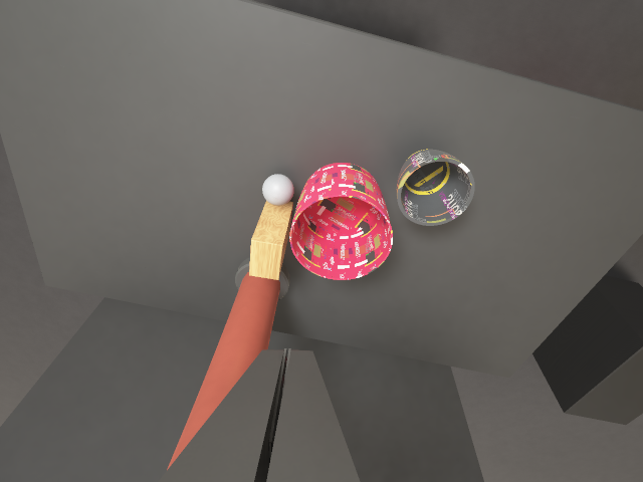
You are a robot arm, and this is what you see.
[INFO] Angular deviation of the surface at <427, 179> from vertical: 89 deg
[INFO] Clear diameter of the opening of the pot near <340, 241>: 5in
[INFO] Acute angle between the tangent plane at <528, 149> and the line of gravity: 90 deg
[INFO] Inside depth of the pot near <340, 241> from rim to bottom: 4in
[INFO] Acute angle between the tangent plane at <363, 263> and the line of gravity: 1 deg
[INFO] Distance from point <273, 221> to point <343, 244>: 4in
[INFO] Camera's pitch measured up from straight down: 35 deg
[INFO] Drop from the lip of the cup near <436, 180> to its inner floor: 3in
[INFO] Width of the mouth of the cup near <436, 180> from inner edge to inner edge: 3in
